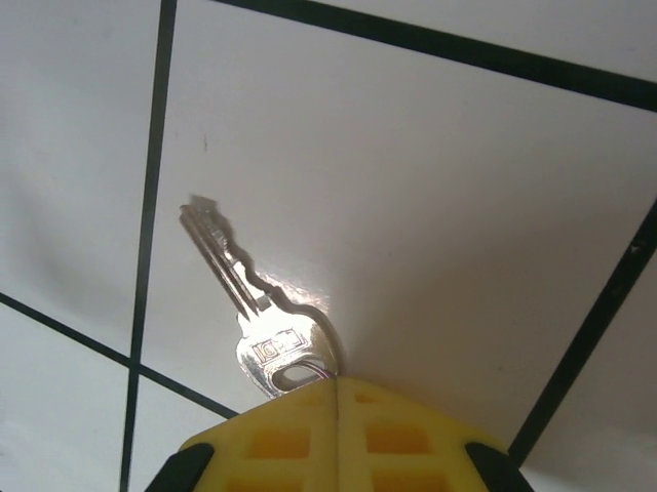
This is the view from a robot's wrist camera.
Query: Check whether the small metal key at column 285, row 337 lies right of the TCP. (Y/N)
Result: N
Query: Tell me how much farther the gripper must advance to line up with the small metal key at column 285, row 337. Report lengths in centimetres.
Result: approx. 1.0 cm
